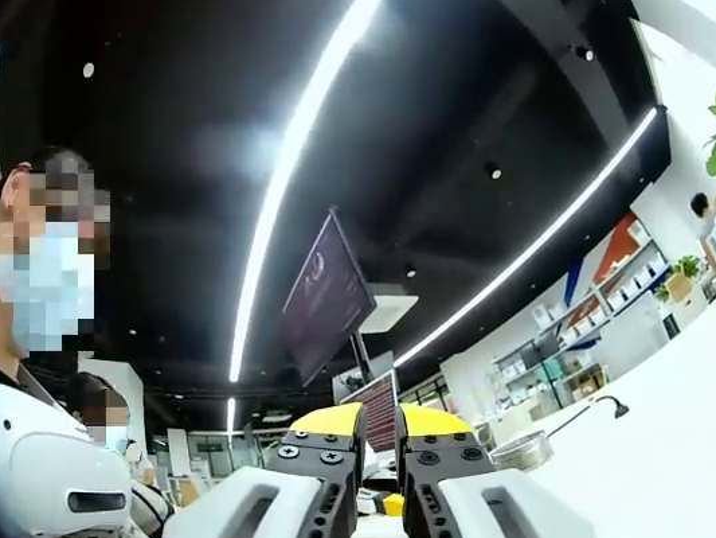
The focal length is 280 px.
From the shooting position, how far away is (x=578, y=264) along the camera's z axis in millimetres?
4158

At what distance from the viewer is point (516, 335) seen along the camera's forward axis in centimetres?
480.3

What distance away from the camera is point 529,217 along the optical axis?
3.034m

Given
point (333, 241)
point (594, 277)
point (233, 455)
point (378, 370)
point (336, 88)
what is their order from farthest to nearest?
1. point (233, 455)
2. point (594, 277)
3. point (378, 370)
4. point (336, 88)
5. point (333, 241)

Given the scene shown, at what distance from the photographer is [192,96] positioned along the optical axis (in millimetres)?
1429

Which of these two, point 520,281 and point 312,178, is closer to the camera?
point 312,178

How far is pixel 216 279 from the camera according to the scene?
274.5cm

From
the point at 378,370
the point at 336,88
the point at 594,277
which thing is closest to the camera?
the point at 336,88

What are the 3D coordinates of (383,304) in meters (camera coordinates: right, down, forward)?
(0.304, 0.427, 3.380)

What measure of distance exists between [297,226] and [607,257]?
503.7cm

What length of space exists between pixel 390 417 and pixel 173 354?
4207 mm

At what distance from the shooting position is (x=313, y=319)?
3.189 ft

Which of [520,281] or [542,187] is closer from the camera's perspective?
[542,187]

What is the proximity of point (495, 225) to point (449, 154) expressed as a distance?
4.088 ft

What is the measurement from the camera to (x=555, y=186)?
2701 millimetres

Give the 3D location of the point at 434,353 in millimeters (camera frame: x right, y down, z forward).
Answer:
(1497, 1663, 5288)

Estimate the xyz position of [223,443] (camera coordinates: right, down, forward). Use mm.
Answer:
(-3128, 3867, 5000)

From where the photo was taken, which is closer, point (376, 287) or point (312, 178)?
point (312, 178)

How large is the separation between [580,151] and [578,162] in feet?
0.518

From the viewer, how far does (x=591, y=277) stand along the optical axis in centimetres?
383.1

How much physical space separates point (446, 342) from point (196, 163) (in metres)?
4.911

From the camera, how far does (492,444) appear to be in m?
2.692

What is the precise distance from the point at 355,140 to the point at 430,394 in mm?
4828
